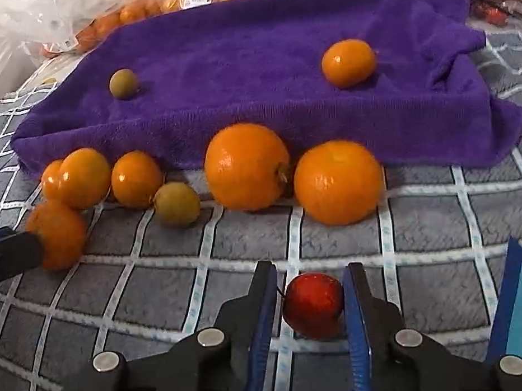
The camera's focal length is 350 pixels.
Towing the small red fruit at (313, 295) and the green-brown fruit at (177, 202) away from the lens together, is the small red fruit at (313, 295) the trailing one? -> Yes.
With y pointing up, when moving the mouse from the green-brown fruit at (177, 202) to the small red fruit at (313, 295), is the vertical offset positive or negative? -> Negative.
Cutting the photo along a vertical line between the small orange at (338, 179) and the green-brown fruit at (177, 202), which half, right or left, would the green-brown fruit at (177, 202) end up in? -> Left.
Splitting the picture with one vertical line so the small red fruit at (313, 295) and the green-brown fruit at (177, 202) land on different sides, which side gets the small red fruit at (313, 295): right or left? -> Right.
